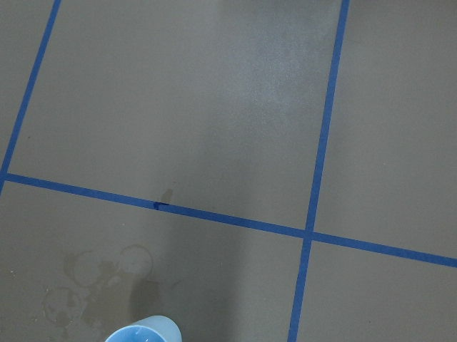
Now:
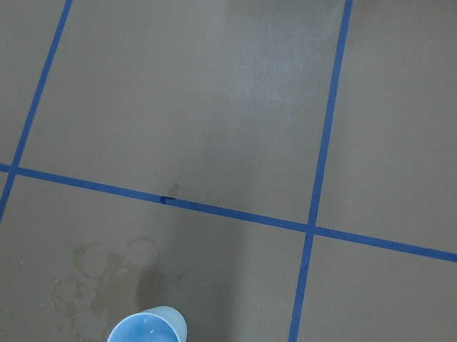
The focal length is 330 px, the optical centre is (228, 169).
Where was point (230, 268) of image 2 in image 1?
[226, 276]
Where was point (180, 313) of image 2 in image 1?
[174, 323]
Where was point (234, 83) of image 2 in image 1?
[228, 84]
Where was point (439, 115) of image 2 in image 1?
[440, 115]
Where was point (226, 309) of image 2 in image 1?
[221, 318]
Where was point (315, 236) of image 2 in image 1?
[313, 242]
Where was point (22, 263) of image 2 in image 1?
[12, 272]
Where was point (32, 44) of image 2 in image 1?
[20, 46]
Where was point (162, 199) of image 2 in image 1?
[155, 204]
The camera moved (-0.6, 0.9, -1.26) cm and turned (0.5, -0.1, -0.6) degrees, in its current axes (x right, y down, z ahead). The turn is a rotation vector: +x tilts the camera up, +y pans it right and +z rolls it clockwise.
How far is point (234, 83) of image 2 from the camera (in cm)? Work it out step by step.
Match in image 1: (228, 84)
Lens distortion: small
Corrected for the turn = (228, 84) rotated by (-0.5, 0.1, 0.6) degrees = (229, 87)
Parallax in x = 229 - 234 = -5 px, too small to triangulate
Depth by eye ≈ 44.7 cm
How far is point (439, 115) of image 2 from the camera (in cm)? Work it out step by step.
Match in image 1: (440, 115)
Lens distortion: small
Corrected for the turn = (440, 115) rotated by (-0.5, 0.1, 0.6) degrees = (441, 120)
Parallax in y = 120 - 115 = 5 px, too small to triangulate
Depth by eye ≈ 42.6 cm
